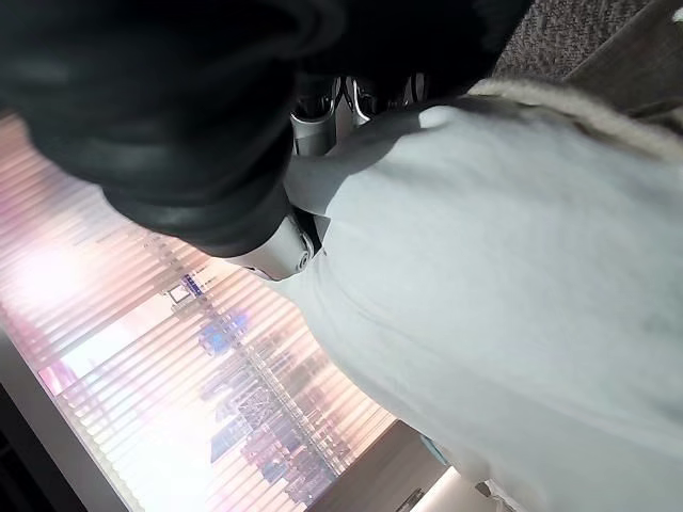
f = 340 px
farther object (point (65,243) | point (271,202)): point (65,243)
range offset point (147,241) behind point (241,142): 1216 mm
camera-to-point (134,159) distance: 55 mm
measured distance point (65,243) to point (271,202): 1449 mm
